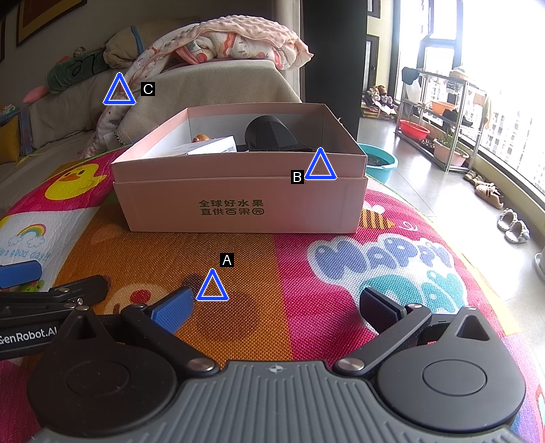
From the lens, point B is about 16.6 centimeters away.
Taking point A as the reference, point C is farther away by 26.1 centimeters.
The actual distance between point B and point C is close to 53.4 centimeters.
